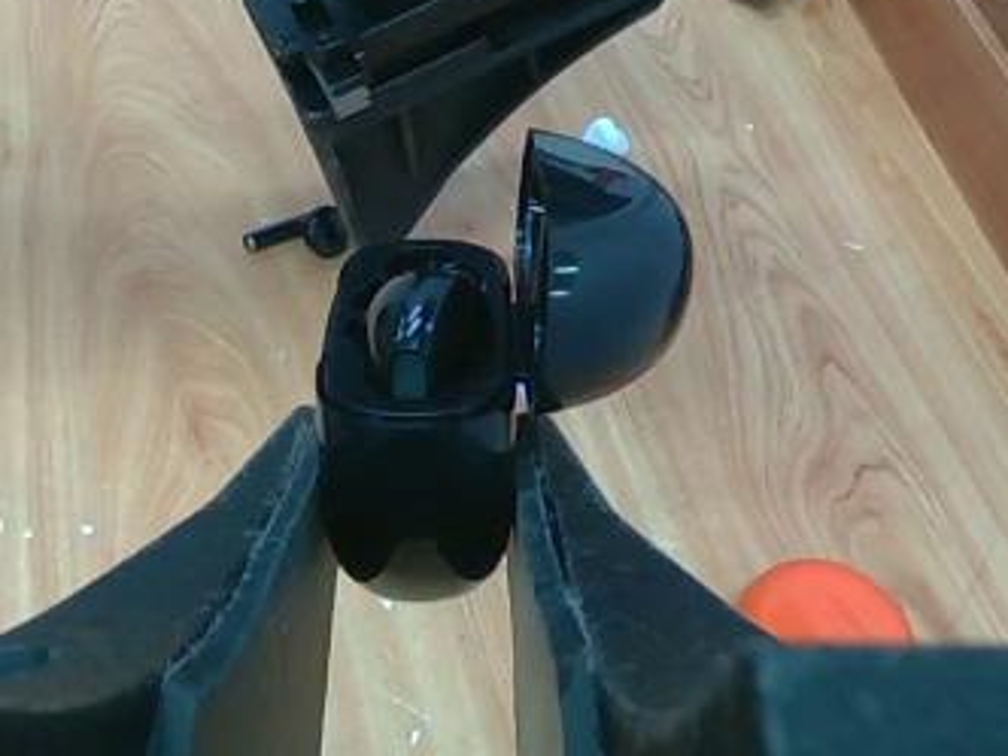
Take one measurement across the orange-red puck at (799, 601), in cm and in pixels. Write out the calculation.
Actual size: about 4.0 cm
Edges: (742, 601), (894, 601)
Size in the image = 894 - 742 = 152 px
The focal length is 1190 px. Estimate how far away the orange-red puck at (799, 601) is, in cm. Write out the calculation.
Distance = focal length * actual size / size in the image = 1190 * 4.0 / 152 = 31.3 cm
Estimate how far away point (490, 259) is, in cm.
12.7
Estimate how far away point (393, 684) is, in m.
0.295
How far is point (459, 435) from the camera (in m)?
0.111
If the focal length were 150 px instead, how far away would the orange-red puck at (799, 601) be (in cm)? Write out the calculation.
Distance = focal length * actual size / size in the image = 150 * 4.0 / 152 = 3.9 cm
